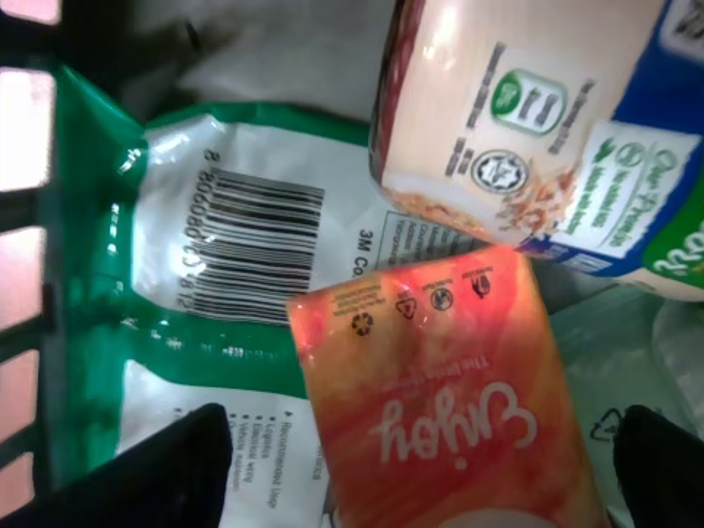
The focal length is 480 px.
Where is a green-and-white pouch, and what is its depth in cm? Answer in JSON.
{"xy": [225, 250], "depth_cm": 11.6}
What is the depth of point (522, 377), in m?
0.092
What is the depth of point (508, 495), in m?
0.090
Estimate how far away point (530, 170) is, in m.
0.065
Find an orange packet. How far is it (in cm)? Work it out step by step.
Location: (437, 396)
Edge pixels: (320, 441), (565, 381)
Size in pixels = √((565 - 320)² + (441 - 381)²) = 252 px
Physical size ≈ 4.9 cm
Distance = focal length × physical size / size in pixels = 480 × 4.9 / 252 = 9.3 cm
